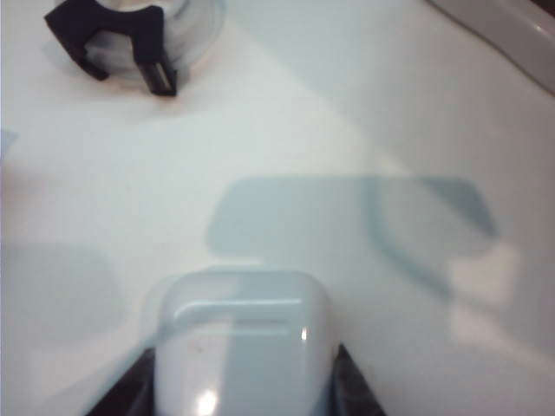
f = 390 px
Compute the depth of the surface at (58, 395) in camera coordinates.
10 cm
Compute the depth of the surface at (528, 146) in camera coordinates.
12 cm
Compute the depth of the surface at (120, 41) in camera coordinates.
12 cm
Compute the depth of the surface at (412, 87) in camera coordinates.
13 cm
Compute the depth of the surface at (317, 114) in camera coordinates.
12 cm
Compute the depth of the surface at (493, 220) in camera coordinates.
12 cm
